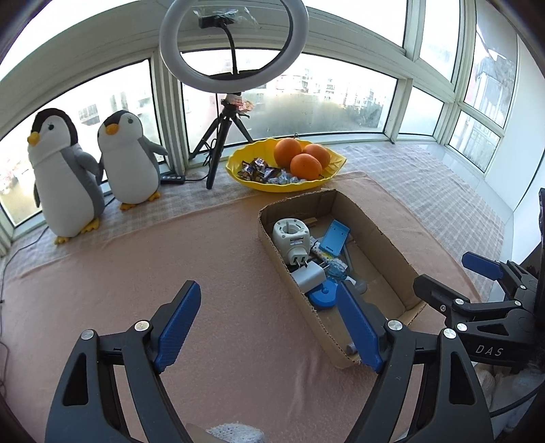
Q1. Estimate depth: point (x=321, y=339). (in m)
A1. 0.221

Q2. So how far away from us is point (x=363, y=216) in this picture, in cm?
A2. 33.1

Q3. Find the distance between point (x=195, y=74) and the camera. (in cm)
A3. 27.8

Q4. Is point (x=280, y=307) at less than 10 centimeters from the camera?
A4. No

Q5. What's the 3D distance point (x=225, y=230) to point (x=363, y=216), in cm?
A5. 24.2

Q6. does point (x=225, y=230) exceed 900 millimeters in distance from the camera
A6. No

